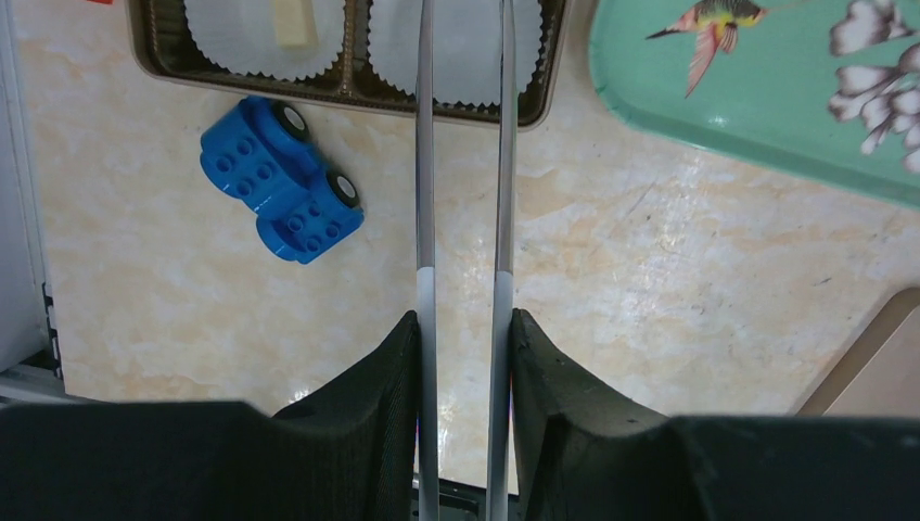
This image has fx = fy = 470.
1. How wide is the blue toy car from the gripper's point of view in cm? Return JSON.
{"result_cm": 5.1}
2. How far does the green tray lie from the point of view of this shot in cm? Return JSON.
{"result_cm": 24.6}
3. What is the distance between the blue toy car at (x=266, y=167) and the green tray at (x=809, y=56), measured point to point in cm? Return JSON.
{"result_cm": 29.7}
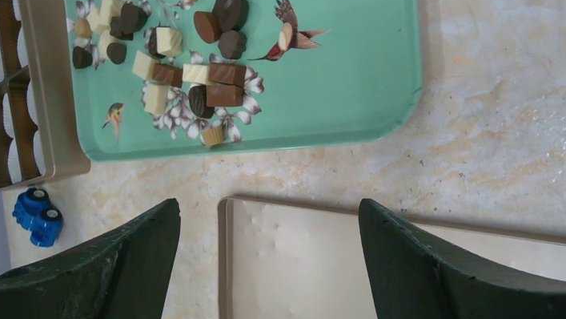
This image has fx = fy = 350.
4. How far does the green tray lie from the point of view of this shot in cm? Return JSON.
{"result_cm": 29.9}
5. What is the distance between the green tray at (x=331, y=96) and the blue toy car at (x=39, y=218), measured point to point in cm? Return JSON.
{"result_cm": 50.5}
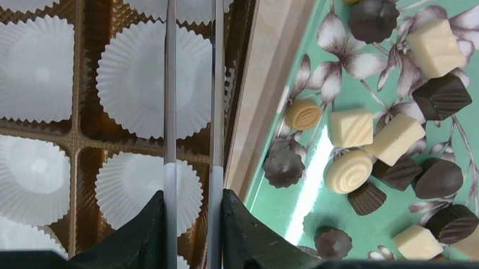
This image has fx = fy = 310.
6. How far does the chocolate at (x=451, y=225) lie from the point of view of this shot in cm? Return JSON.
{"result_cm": 24.5}
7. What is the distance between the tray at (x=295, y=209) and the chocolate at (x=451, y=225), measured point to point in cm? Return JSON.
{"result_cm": 12.1}
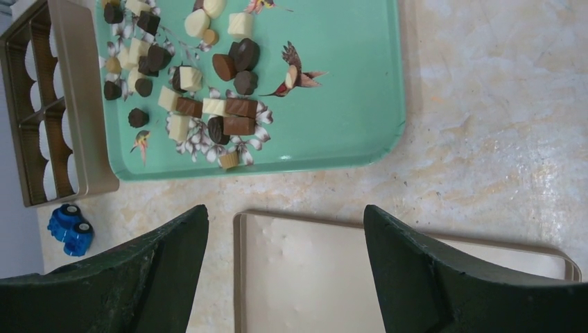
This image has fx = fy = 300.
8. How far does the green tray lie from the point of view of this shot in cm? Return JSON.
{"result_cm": 30.8}
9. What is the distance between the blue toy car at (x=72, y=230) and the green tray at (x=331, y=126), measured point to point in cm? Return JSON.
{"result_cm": 50.5}
